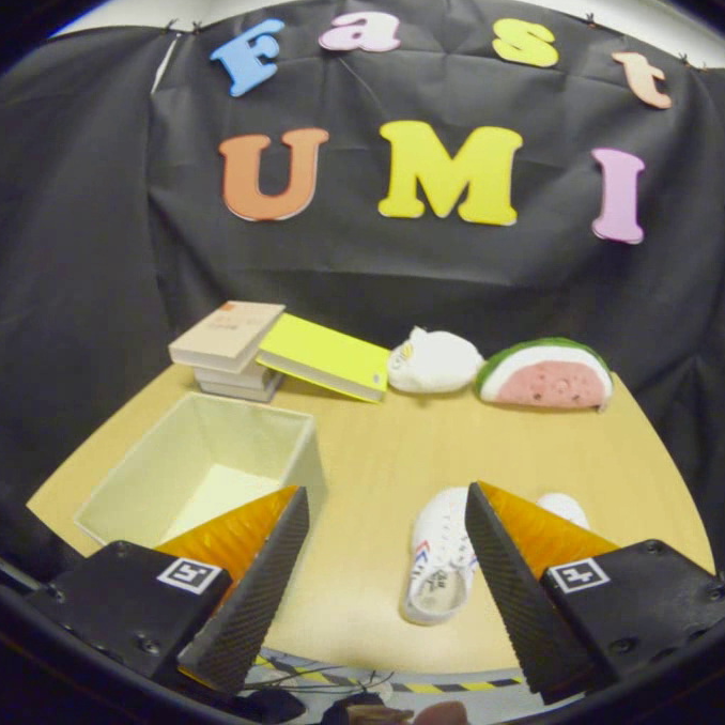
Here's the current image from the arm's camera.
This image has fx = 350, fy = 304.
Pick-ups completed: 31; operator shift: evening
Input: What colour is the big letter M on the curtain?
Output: Yellow
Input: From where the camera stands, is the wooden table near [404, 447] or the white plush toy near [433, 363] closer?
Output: The wooden table.
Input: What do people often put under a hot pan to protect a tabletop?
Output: A trivet
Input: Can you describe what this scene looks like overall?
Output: A two-jawed gripper is held over a light wooden table with white shoes, an empty-looking bin, some books and two soft toys on it. Behind the table hangs a dark curtain decorated with colourful cut-out letters.
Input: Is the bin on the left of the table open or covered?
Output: Open at the top
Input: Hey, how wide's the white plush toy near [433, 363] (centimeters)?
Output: 18.4 centimetres.
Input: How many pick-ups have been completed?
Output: 31 pick-ups
